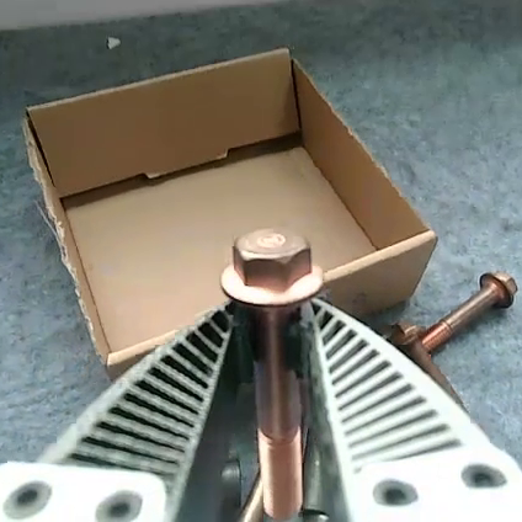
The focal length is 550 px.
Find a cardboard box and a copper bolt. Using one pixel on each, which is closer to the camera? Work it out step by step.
Cardboard box: pixel (154, 170), depth ≈ 32.4 cm
Copper bolt: pixel (496, 293), depth ≈ 28.7 cm
Comparison: 28.7 < 32.4
Answer: copper bolt
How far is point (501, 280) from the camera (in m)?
0.29
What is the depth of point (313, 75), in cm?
40.9
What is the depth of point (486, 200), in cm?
34.3
